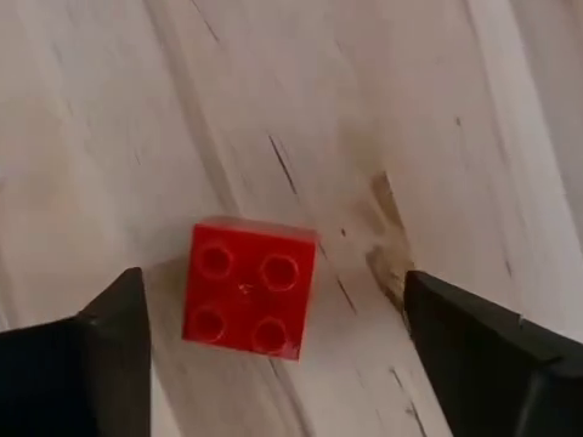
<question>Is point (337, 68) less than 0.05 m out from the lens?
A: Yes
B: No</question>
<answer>B</answer>
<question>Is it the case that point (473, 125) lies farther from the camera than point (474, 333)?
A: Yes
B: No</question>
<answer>A</answer>
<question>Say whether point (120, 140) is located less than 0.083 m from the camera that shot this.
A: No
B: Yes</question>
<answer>A</answer>
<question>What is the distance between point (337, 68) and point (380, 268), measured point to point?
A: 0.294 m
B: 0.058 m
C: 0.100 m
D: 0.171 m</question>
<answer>B</answer>
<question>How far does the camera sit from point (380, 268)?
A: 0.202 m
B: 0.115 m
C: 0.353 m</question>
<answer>B</answer>
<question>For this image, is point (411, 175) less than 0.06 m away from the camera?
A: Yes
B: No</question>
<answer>B</answer>
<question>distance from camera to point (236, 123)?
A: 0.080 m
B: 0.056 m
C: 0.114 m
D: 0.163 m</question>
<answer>C</answer>
